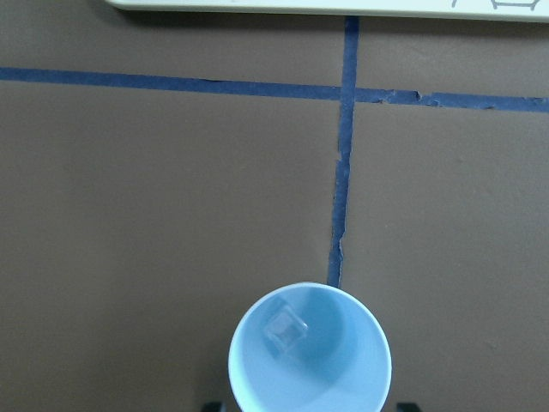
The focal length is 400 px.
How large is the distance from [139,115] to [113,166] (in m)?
0.041

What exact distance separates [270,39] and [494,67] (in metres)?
0.156

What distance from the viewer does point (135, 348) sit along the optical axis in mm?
275

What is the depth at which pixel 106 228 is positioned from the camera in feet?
0.922

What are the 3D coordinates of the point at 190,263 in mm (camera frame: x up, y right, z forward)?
(-41, -60, 276)

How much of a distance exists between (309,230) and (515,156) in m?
0.149

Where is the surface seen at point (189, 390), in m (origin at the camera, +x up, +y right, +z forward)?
(-0.127, -0.059, 0.271)

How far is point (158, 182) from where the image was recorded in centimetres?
28.1

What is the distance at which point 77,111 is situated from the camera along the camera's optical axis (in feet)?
0.942

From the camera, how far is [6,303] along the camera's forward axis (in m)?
0.281

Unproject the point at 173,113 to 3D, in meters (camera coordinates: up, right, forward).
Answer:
(0.065, -0.073, 0.283)

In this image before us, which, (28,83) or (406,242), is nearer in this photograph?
(406,242)

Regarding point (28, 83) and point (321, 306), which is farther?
point (28, 83)

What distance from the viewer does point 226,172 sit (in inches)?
10.97

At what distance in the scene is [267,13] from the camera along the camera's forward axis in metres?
0.281

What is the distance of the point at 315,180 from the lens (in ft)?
0.902

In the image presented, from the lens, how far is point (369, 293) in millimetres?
268

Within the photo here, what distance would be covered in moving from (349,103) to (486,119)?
0.094 m

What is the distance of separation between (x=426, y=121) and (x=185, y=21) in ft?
0.609

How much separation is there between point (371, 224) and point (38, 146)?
0.801 feet
